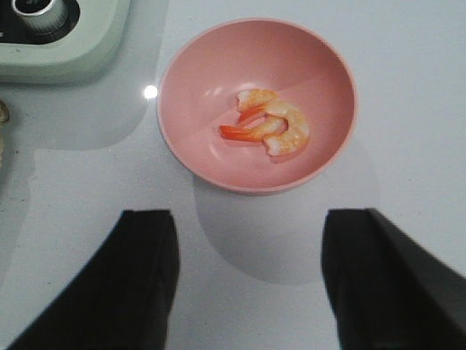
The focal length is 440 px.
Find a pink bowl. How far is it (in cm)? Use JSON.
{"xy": [265, 53], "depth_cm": 34.1}
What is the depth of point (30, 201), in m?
0.337
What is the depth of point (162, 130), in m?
0.276
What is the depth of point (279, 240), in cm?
31.6
